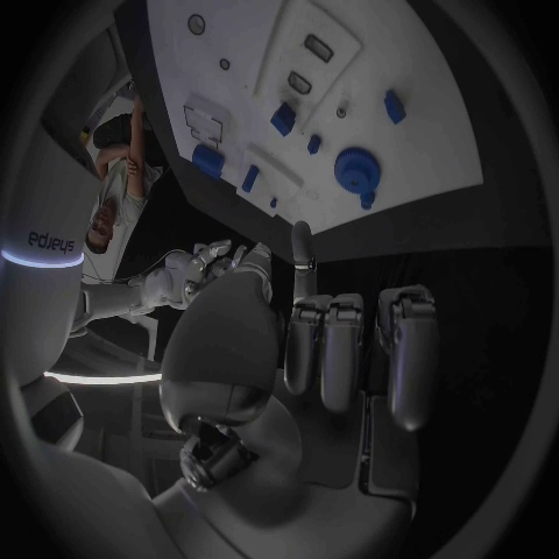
Which is the more distant of point (140, 260) and point (238, 205)?
=> point (140, 260)
What is the depth value of point (202, 174) in m? Leave out the unit.
=> 0.358
What's the camera's distance to point (287, 233) in m? Leave out the unit.
=> 0.473
Now find how far point (203, 207) is from point (140, 260). Report lengths in m. Leave out the unit.
=> 0.832
Work out how far point (335, 142) is from the camera's viewpoint. Report lengths in m. Leave out the unit.
=> 0.159
What's the depth to point (203, 207) in m? Leave out the unit.
=> 0.586
